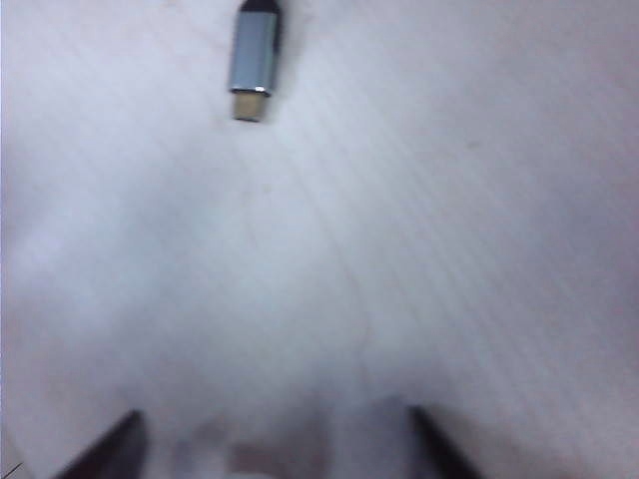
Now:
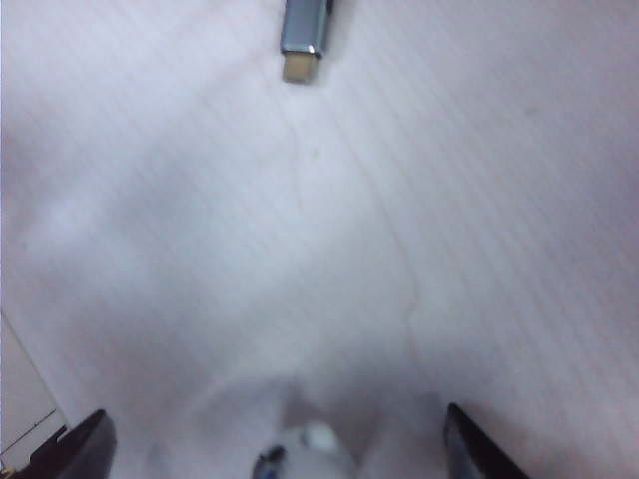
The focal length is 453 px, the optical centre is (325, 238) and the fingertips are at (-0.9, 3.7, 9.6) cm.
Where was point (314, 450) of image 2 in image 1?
out of view
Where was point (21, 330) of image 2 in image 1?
out of view
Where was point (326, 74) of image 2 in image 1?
[276, 111]
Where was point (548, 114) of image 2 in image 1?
[490, 147]
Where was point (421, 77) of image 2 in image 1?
[367, 113]
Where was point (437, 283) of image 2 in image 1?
[388, 315]
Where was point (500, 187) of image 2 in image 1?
[446, 219]
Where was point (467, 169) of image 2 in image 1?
[414, 202]
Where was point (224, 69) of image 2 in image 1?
[176, 107]
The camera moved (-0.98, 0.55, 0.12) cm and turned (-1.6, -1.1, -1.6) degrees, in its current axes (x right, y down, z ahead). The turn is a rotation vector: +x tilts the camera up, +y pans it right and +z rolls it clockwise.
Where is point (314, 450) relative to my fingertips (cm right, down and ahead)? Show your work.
In image 1: out of view, so can't triangulate
Depth ≈ 10.8 cm
Right of the camera = (x - centre x) * depth / focal length = (314 - 325) * 10.8 / 453 = -0.3 cm
Down from the camera = (y - centre y) * depth / focal length = (450 - 238) * 10.8 / 453 = 5.1 cm
From the fingertips = (right, down, depth) - fingertips = (-0.3, 5.1, 10.8) - (-0.9, 3.7, 9.6) = (0.6, 1.4, 1.2) cm
Is that point where the fingertips would close? maybe
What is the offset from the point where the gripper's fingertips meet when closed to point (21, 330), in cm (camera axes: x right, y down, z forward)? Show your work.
In image 1: out of view, so can't triangulate
Depth ≈ 12.3 cm
Right of the camera = (x - centre x) * depth / focal length = (21 - 325) * 12.3 / 453 = -8.3 cm
Down from the camera = (y - centre y) * depth / focal length = (330 - 238) * 12.3 / 453 = 2.5 cm
From the fingertips = (right, down, depth) - fingertips = (-8.3, 2.5, 12.3) - (-0.9, 3.7, 9.6) = (-7.4, -1.2, 2.7) cm
Is that point where the fingertips would close? no
